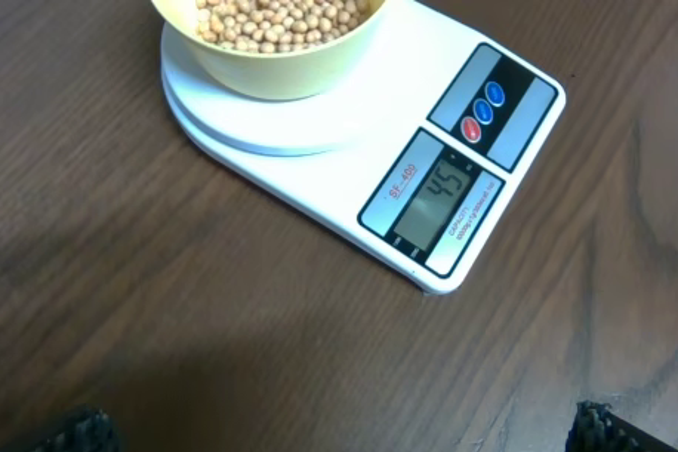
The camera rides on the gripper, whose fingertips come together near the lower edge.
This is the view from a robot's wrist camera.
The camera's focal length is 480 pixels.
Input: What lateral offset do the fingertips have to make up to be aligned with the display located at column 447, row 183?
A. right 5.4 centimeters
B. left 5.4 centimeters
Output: A. right 5.4 centimeters
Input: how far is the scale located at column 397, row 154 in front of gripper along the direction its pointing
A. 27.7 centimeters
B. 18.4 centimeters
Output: B. 18.4 centimeters
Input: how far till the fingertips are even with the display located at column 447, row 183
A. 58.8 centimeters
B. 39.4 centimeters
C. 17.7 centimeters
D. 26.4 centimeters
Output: C. 17.7 centimeters
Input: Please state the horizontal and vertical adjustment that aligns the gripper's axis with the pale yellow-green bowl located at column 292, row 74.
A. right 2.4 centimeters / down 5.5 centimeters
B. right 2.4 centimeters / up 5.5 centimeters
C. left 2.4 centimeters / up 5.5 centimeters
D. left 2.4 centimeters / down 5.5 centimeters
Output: C. left 2.4 centimeters / up 5.5 centimeters
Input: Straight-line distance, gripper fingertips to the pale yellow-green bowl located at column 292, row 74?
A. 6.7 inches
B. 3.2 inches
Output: A. 6.7 inches
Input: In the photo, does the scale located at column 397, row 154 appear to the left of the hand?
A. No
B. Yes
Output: A. No
